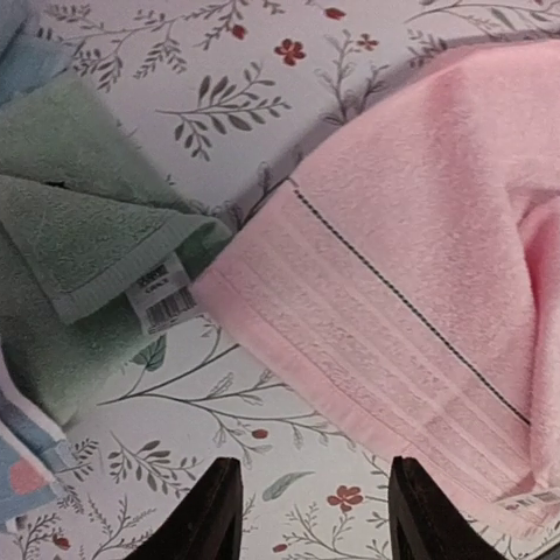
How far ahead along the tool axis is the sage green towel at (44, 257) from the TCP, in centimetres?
Roughly 7.0 cm ahead of the tips.
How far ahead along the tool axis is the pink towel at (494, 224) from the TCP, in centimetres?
Roughly 13.6 cm ahead of the tips.
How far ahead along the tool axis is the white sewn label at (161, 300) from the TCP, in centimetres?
Roughly 8.4 cm ahead of the tips.
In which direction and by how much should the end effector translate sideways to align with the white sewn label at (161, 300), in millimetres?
Roughly 69 mm to the left.
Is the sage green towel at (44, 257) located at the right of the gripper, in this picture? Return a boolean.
False
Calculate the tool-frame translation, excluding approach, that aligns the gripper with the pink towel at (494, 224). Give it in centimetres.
Go 9.9 cm to the right and 2.4 cm up.
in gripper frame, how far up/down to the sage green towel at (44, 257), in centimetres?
Move the gripper 3.2 cm up.
